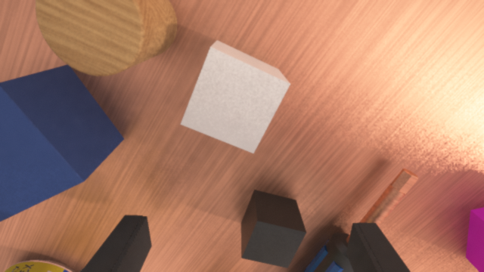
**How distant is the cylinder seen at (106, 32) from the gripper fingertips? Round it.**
10 centimeters

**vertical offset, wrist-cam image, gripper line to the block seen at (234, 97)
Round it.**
Up by 7 centimeters

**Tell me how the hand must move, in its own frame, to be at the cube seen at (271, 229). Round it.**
Right by 1 centimeter, up by 1 centimeter, back by 0 centimeters

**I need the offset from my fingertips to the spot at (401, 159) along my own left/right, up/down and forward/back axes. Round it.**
Right by 8 centimeters, up by 3 centimeters, forward by 3 centimeters

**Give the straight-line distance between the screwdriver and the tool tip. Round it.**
5 centimeters

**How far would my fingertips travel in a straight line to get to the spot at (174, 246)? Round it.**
6 centimeters

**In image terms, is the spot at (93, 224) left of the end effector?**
Yes

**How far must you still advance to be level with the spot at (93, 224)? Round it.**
2 centimeters

